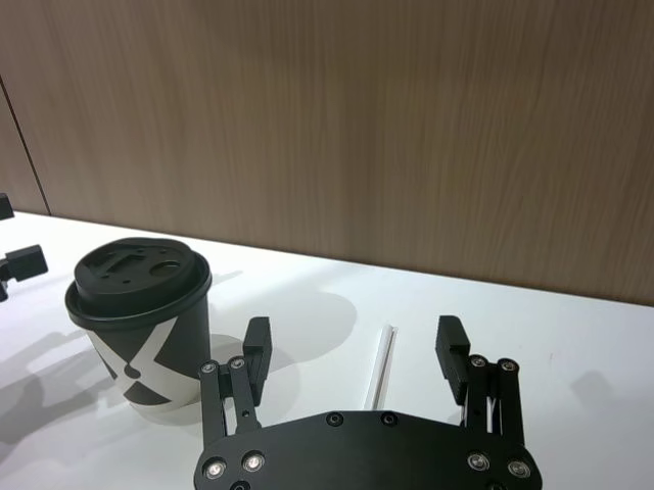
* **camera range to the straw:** 0.32 m
